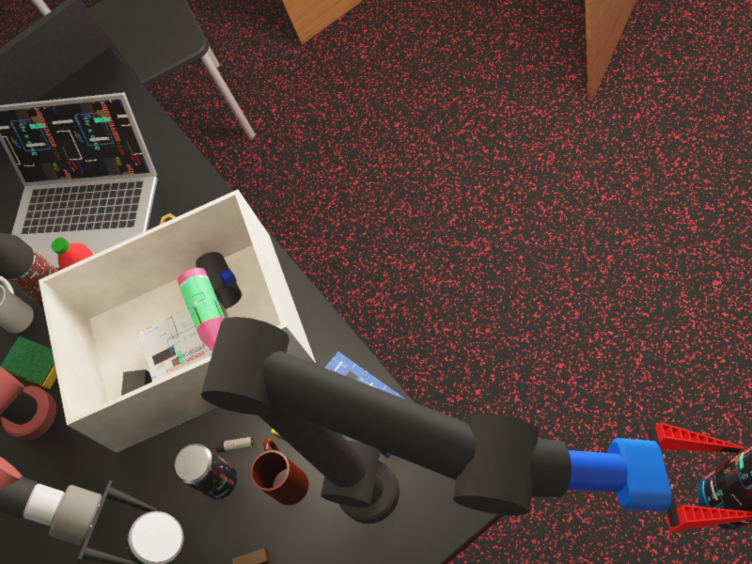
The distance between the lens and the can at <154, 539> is 5 feet.
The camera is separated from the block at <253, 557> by 5 feet.
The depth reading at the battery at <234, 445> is 5 feet.
